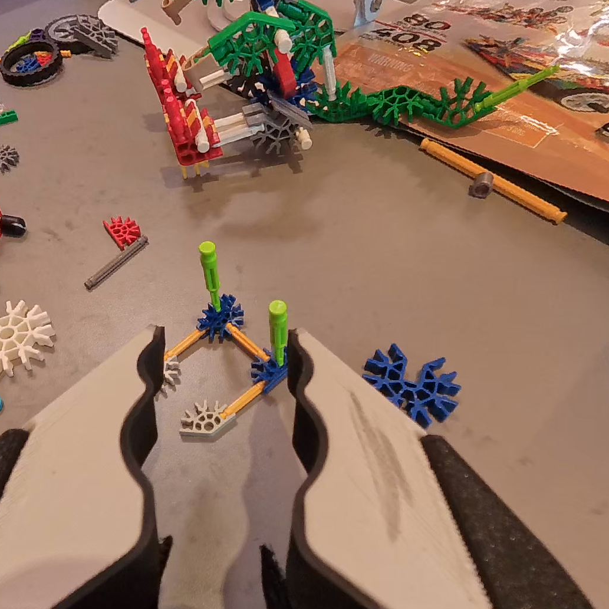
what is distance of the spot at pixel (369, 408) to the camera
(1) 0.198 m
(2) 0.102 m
(2) 0.102 m

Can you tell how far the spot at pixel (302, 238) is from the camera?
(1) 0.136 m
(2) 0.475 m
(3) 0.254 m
(3) 0.254 m

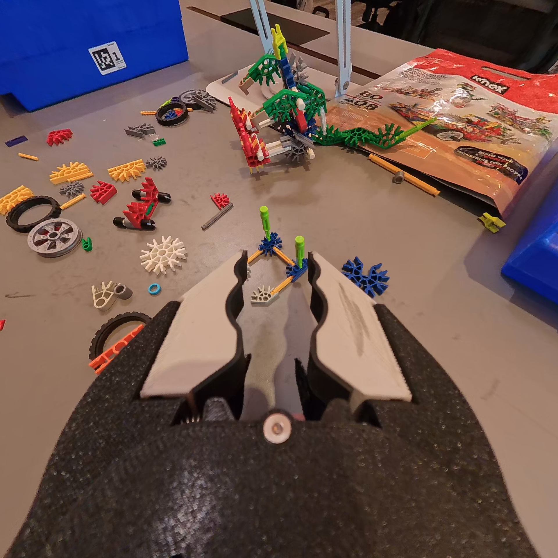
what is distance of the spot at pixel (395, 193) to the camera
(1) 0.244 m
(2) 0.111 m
(1) 0.244 m

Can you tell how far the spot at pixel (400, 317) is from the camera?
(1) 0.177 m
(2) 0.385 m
(1) 0.177 m

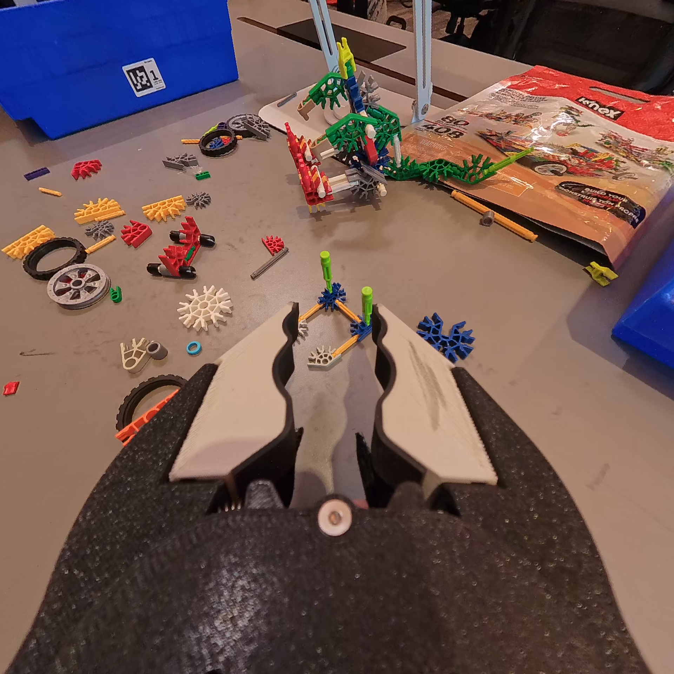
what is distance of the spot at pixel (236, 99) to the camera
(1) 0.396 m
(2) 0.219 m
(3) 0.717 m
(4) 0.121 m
(1) 0.396 m

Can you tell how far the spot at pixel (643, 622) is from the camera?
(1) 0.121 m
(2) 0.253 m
(1) 0.121 m

